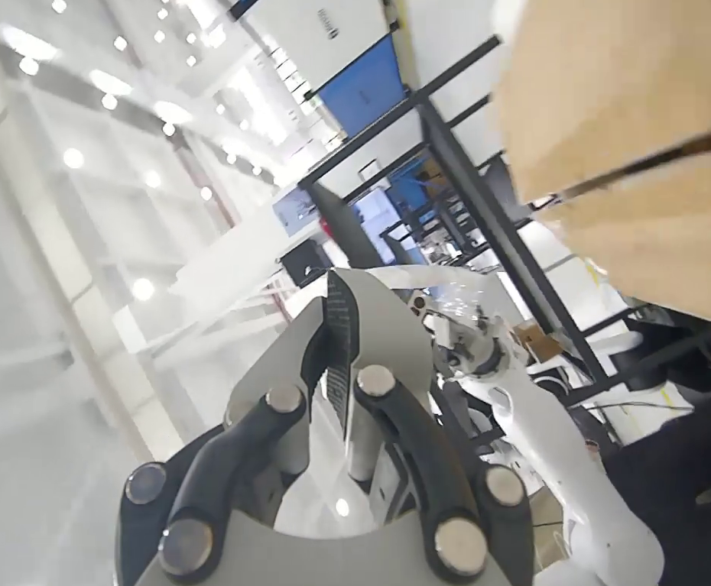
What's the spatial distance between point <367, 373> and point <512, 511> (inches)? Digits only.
1.5
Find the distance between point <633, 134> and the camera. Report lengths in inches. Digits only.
6.5
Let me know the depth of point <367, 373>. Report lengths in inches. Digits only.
3.4
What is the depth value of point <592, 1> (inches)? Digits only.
6.1
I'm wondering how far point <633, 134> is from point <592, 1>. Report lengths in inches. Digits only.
2.5
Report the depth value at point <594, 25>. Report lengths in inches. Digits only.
6.3
